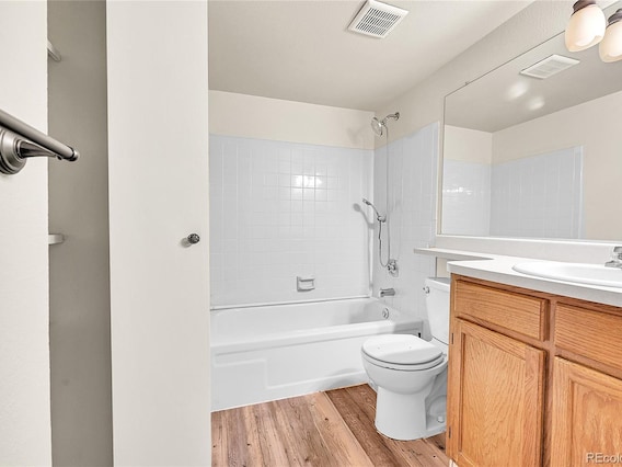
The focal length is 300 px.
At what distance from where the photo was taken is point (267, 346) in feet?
6.15

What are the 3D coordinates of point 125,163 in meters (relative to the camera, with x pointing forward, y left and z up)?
(0.98, 0.61, 0.23)

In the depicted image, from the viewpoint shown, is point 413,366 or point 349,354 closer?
point 413,366

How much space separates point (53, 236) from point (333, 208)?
7.21ft

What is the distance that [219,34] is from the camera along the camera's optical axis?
1755 millimetres

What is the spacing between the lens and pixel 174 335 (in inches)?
40.6

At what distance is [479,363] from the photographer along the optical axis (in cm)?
109

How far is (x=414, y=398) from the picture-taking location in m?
1.59

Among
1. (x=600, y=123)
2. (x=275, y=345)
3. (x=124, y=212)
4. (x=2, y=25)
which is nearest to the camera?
(x=2, y=25)

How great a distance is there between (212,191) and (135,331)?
1.64 metres

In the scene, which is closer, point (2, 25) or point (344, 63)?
point (2, 25)

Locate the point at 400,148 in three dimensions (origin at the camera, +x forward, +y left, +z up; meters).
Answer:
(2.55, -0.75, 0.72)

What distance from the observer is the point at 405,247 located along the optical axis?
2468mm

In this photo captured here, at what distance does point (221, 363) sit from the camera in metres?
1.80

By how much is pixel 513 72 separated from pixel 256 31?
1444 millimetres

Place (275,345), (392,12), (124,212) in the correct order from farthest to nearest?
(275,345) → (392,12) → (124,212)

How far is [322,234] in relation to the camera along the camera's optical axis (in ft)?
9.23

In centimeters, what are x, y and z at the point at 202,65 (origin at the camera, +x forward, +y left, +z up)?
(104, 38, 59)

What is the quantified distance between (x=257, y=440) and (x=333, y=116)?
2.56m

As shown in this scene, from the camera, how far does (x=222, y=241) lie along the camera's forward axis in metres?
2.51

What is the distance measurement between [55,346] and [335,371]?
61.3 inches

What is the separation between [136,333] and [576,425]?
1.31 meters

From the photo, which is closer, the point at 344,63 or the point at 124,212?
the point at 124,212
